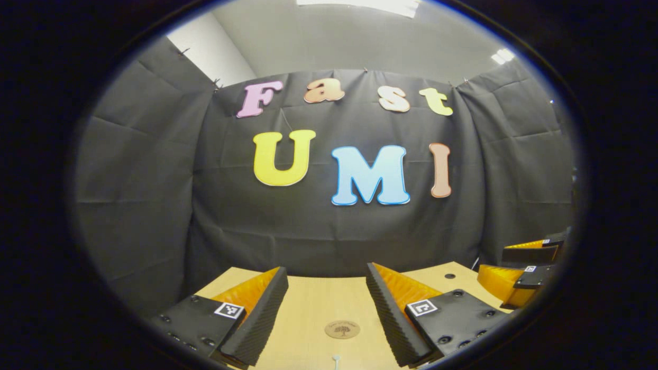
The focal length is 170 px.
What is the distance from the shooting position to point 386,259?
82.0 cm

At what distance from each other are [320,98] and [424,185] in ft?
2.827

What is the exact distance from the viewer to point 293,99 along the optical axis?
0.921 m

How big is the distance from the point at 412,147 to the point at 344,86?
0.623 m

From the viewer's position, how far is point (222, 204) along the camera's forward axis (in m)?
0.857

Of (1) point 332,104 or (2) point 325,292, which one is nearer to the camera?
(2) point 325,292

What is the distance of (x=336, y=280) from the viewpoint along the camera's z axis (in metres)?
0.669

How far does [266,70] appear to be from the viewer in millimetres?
1595

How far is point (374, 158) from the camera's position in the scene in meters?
0.908

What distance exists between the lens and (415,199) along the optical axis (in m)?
0.857

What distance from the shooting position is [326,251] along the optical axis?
33.00 inches

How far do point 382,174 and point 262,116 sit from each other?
2.675 ft

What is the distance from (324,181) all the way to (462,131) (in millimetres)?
1086

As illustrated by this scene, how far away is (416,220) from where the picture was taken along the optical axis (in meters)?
0.846

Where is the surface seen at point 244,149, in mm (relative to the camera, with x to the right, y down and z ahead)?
(-499, -243, 892)

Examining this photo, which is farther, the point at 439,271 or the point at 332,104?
the point at 332,104

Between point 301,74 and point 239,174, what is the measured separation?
0.878 m

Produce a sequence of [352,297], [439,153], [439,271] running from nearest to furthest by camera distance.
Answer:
[352,297] < [439,271] < [439,153]

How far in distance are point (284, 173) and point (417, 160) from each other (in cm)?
76.4

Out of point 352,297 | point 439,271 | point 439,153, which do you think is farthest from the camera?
point 439,153

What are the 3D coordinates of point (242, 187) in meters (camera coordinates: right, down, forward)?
(-0.488, 0.015, 0.871)

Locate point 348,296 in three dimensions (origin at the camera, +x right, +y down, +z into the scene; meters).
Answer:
(0.079, 0.499, 0.530)

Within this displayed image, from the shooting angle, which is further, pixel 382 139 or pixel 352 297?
pixel 382 139
